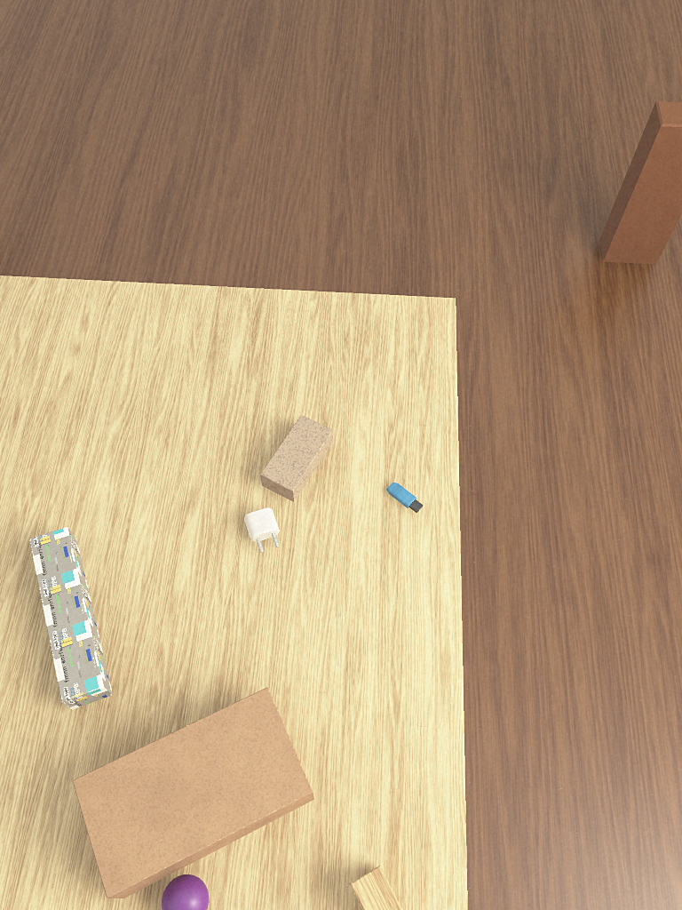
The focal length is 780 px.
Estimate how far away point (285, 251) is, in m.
2.080
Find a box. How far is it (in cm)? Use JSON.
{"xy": [69, 619], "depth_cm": 84.4}
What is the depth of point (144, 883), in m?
0.727
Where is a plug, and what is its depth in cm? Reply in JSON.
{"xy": [404, 497], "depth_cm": 95.4}
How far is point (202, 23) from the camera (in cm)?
256.8
